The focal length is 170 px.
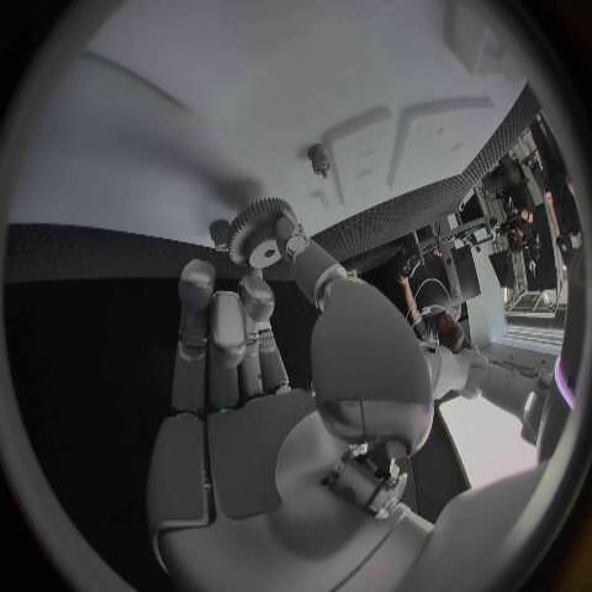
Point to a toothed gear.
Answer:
[259,232]

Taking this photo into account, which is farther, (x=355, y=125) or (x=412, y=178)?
(x=412, y=178)

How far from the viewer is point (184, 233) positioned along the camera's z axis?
0.14 metres

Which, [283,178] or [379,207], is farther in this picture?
[379,207]

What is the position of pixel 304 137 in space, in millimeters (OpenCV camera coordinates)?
(9, -85, 93)

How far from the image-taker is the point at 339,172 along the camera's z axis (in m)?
0.13

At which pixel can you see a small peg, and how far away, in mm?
(320, 159), 103 mm

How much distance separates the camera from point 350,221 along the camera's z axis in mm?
277

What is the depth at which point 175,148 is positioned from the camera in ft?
0.22

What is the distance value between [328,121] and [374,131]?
0.119 ft

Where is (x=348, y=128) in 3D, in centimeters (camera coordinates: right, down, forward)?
(4.0, -9.2, 8.9)

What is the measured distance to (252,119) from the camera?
71 millimetres

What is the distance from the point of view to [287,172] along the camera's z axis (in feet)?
0.40

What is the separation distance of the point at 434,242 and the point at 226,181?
1.26 metres

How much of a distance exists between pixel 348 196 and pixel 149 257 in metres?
0.24

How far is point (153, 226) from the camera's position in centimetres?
11.2

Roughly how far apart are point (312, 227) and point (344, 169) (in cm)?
12.3

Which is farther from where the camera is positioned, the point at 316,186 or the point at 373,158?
the point at 316,186

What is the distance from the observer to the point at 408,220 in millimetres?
356
